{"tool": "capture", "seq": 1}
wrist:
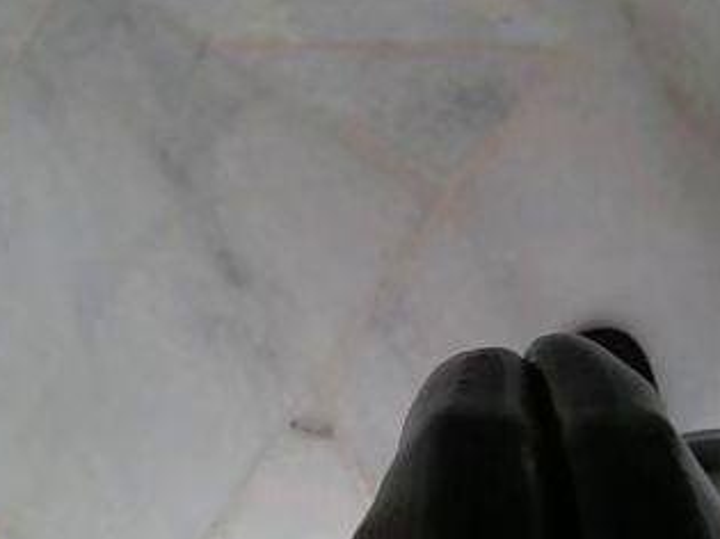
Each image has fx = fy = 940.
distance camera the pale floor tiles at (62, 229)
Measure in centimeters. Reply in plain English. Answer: Roughly 68.7 cm from the viewpoint.
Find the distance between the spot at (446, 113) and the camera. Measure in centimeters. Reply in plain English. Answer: Approximately 63.2 cm.
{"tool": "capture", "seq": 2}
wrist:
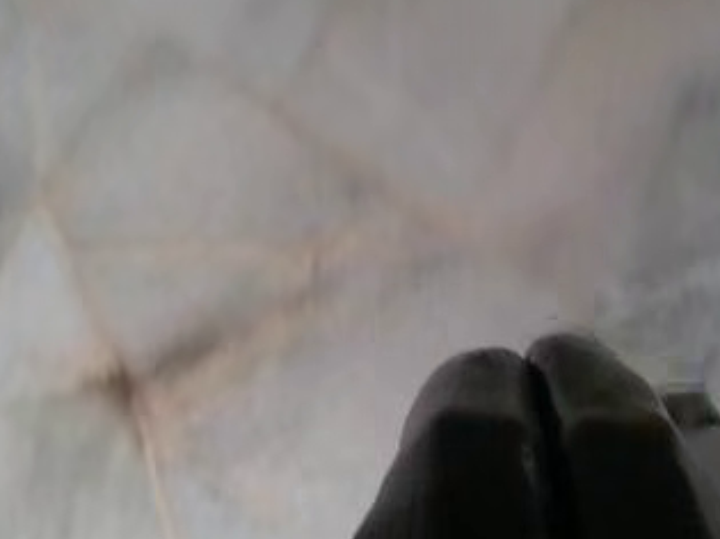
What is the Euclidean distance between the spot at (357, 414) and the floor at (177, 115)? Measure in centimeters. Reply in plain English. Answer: Straight line: 23.3 cm.
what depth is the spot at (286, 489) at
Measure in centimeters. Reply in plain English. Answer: Maybe 61.8 cm.
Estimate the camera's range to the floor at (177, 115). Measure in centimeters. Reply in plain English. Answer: Estimated at 63.6 cm.
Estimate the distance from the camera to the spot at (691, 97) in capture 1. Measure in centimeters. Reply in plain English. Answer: Somewhere near 60.3 cm.
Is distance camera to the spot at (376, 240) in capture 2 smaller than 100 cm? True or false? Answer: true
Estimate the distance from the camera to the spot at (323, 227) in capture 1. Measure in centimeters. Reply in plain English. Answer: Approximately 65.0 cm.
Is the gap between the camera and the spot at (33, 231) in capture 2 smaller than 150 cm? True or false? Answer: true
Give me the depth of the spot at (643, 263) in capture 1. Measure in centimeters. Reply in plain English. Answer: Roughly 60.6 cm.
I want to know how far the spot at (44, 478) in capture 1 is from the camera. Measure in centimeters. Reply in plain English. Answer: Estimated at 69.0 cm.
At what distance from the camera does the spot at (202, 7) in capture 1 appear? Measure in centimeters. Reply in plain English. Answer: 66.5 cm.
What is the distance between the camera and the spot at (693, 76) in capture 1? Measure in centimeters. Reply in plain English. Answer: It's about 60.3 cm away.
